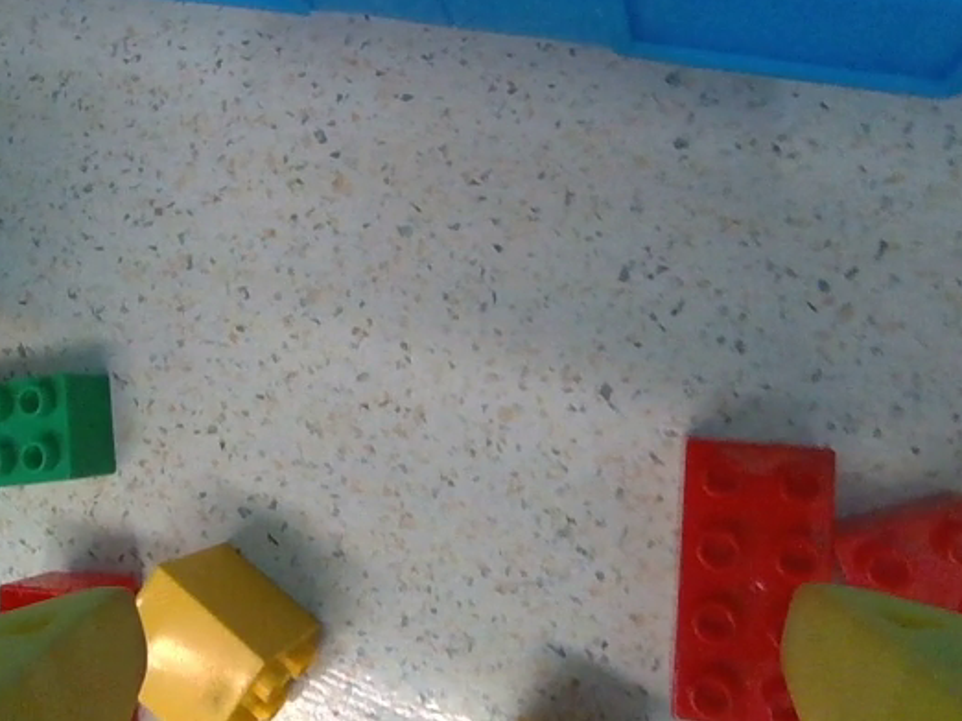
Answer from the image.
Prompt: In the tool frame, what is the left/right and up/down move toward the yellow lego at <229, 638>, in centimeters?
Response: Left by 5.6 cm and down by 6.9 cm

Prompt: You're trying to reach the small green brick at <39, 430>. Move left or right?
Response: Left

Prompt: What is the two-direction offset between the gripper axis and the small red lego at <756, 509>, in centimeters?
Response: Right by 6.6 cm and down by 2.9 cm

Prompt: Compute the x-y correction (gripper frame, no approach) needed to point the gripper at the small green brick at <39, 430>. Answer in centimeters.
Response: Left by 12.4 cm and down by 4.1 cm

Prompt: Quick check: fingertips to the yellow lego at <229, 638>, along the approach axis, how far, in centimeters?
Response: About 6.0 cm

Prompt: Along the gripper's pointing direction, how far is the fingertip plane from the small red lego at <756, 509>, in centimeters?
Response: About 6.0 cm

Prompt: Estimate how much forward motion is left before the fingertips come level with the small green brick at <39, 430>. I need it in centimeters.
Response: About 11.2 cm

